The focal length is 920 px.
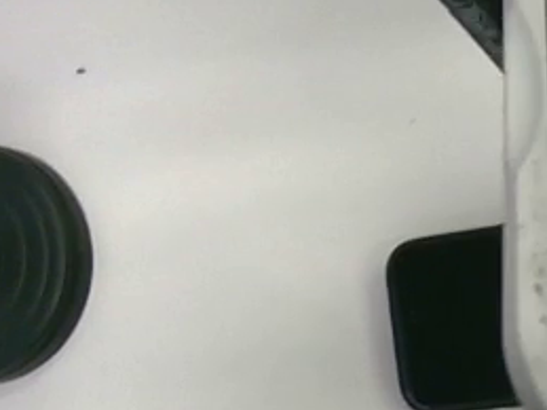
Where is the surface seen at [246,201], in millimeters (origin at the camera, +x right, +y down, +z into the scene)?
(-10, -1, 434)

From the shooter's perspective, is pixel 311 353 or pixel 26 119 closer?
pixel 311 353

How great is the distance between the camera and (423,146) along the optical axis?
1.320ft

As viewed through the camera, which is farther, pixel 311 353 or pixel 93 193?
pixel 93 193

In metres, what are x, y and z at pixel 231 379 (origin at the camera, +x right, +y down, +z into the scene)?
(-0.018, 0.078, 0.423)

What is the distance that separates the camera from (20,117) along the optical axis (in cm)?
48.9

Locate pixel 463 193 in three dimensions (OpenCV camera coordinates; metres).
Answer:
(0.081, -0.006, 0.391)

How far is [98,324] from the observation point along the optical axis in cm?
45.5

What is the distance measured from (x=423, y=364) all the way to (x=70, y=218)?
180 millimetres

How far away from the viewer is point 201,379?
1.409 feet

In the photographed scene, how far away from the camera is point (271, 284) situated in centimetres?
42.2

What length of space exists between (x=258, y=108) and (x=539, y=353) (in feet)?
1.26

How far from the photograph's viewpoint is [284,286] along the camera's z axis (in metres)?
0.42

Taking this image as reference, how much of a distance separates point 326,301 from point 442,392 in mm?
68

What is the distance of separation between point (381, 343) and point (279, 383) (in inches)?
1.97

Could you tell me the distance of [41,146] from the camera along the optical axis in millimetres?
482

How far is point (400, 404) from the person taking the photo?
1.275 feet

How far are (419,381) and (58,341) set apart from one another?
0.571 feet

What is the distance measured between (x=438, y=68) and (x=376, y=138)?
41 mm

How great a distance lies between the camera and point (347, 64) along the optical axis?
0.42 metres
